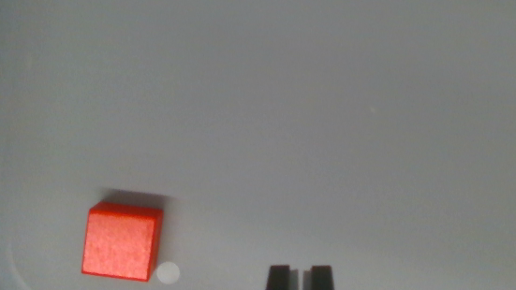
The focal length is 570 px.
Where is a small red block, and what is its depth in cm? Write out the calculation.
Position in the image: (123, 232)
Edge pixels: (85, 236), (157, 246)
Span in the image = sqrt((157 - 85)^2 + (246 - 236)^2) = 73 px
Physical span: about 4.7 cm
Depth = focal length * physical span / span in the image = 570 * 4.7 / 73 = 36.7 cm
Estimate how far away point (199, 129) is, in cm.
39.7
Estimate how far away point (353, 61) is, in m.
0.397
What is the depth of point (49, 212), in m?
0.398
